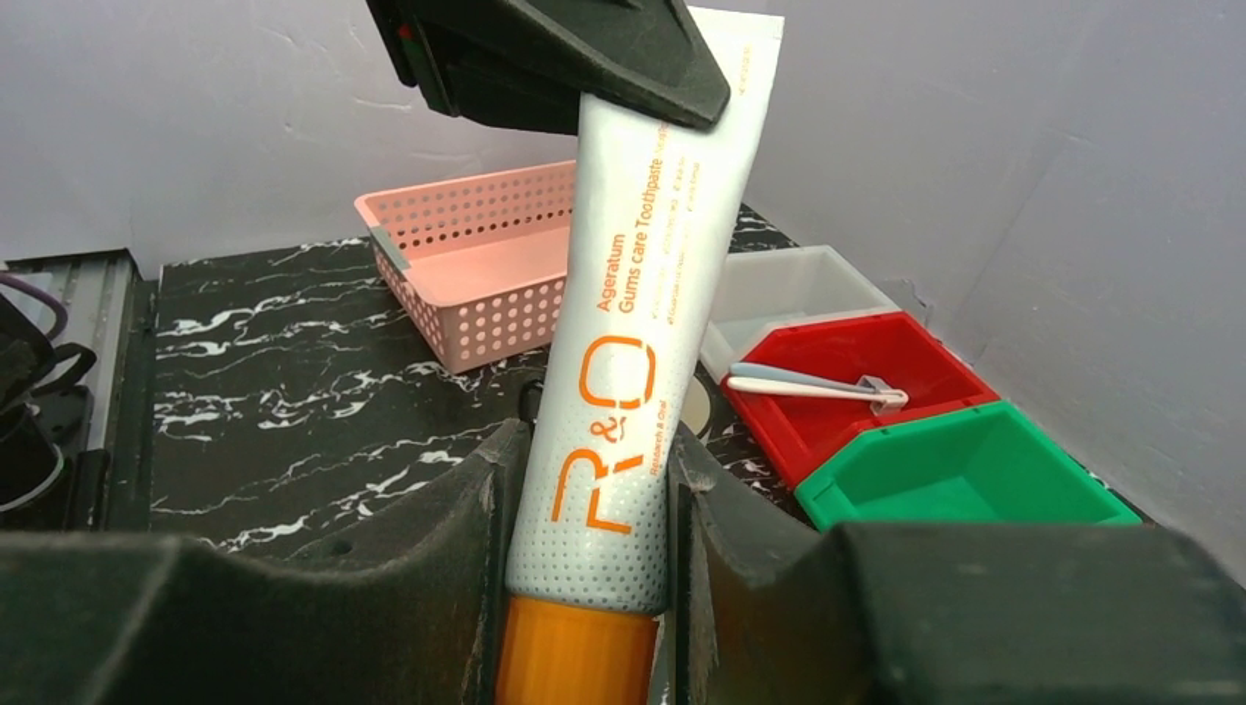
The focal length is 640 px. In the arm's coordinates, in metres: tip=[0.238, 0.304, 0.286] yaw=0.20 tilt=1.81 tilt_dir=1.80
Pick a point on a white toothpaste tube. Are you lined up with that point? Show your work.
White toothpaste tube: pixel (660, 172)
Where the gripper would land if it went straight down: (590, 434)
Error right in the picture: about 0.010 m
Error up in the picture: about 0.024 m
Picture right, in the arm's axes = (cos(yaw), sin(yaw)) = (cos(0.20), sin(0.20)) = (0.980, 0.199)
Picture up, in the arm's axes = (-sin(yaw), cos(yaw)) = (-0.199, 0.980)
Move = error right * picture right + error up * picture up = 0.010 * (0.980, 0.199) + 0.024 * (-0.199, 0.980) = (0.005, 0.026) m
Target = tip + move = (0.238, 0.304) + (0.005, 0.026) = (0.243, 0.330) m
Length of the move = sqrt(0.005^2 + 0.026^2) = 0.026 m
Lined up (within 0.02 m)? 0.026 >= 0.02, so no
